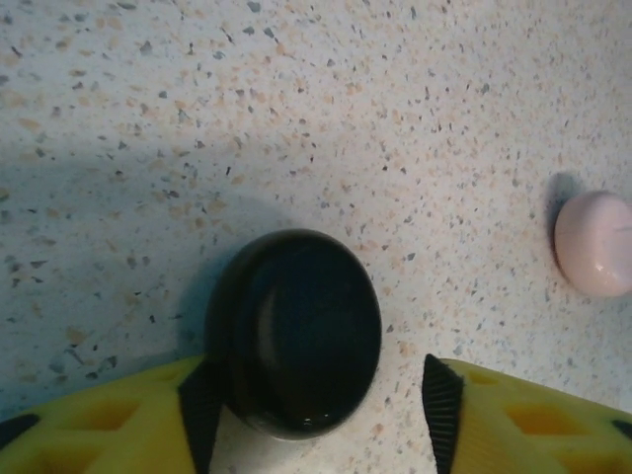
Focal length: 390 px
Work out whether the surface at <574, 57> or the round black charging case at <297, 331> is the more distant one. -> It would be the surface at <574, 57>.
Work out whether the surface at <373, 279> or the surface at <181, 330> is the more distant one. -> It would be the surface at <373, 279>.
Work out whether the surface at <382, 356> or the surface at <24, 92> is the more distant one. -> It would be the surface at <382, 356>.
